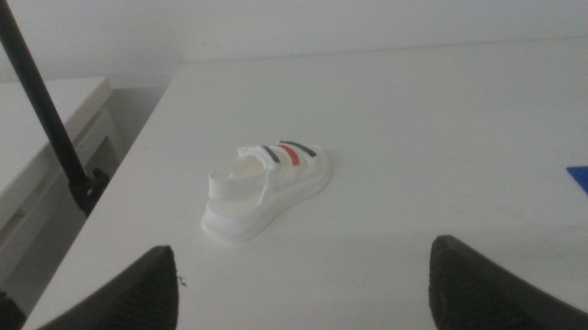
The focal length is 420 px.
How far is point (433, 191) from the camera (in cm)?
34.6
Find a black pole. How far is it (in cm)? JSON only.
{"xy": [46, 109], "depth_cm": 43.2}
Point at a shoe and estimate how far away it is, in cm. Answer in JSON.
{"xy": [266, 191], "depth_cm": 32.5}
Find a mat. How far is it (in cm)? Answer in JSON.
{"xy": [580, 177], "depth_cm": 34.3}
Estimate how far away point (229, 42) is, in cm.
60.6
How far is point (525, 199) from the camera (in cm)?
32.7
